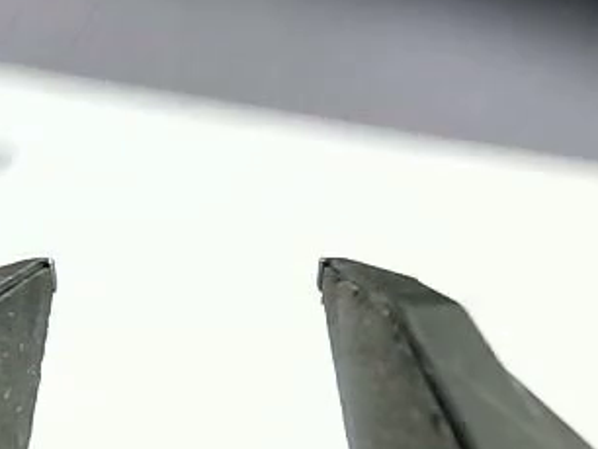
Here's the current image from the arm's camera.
### Guess how far the spot at pixel x=344, y=340 is from the lens. A rough figure will do. Spell it out.
Nine centimetres.

### Guess how far the spot at pixel x=354, y=282 is from the lens. A rough figure will do. Spell it out.
Eight centimetres.

### Guess how far the spot at pixel x=411, y=391 is from the lens. A rough figure will do. Spell it out.
Seven centimetres.

### Guess how far the spot at pixel x=479, y=366 is from the lens. A rough figure will do. Spell it out.
Seven centimetres.

